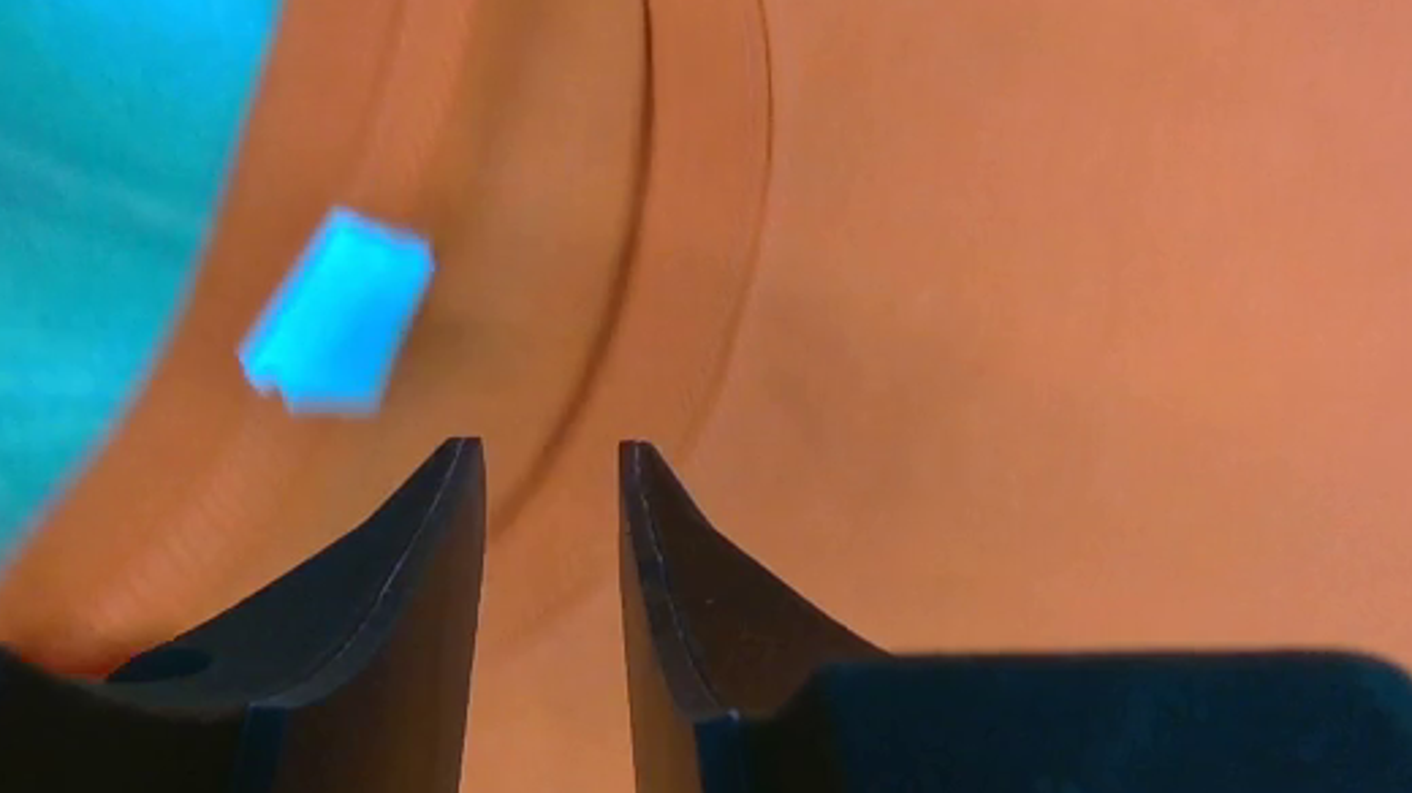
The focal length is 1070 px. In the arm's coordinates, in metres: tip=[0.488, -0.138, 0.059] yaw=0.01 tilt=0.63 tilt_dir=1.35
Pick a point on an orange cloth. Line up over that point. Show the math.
Orange cloth: pixel (897, 82)
Spot straight below the gripper: (520, 378)
Error right in the picture ≈ 0.066 m
Error up in the picture ≈ 0.050 m
Picture right, in the arm's axes = (cos(yaw), sin(yaw)) = (cos(0.01), sin(0.01)) = (1.000, 0.010)
Picture up, in the arm's axes = (-sin(yaw), cos(yaw)) = (-0.010, 1.000)
Move = error right × picture right + error up × picture up = 0.066 × (1.000, 0.010) + 0.050 × (-0.010, 1.000) = (0.066, 0.051) m
New position = tip + move = (0.488, -0.138) + (0.066, 0.051) = (0.554, -0.087) m
Distance to move = √(0.066² + 0.051²) = 0.083 m
Already lined up (within 0.02 m)? 0.083 ≥ 0.02, so no
